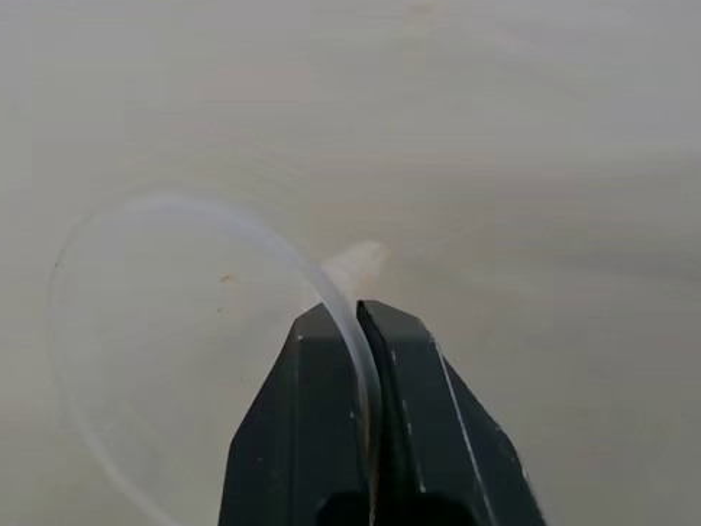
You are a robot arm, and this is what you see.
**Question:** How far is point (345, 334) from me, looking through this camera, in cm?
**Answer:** ~7.6cm

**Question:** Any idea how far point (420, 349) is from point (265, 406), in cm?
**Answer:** ~2.1cm

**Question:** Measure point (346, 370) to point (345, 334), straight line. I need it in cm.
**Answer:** ~0.8cm

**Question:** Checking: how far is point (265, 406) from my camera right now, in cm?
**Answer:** ~6.6cm

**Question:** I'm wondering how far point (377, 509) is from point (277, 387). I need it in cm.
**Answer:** ~1.8cm

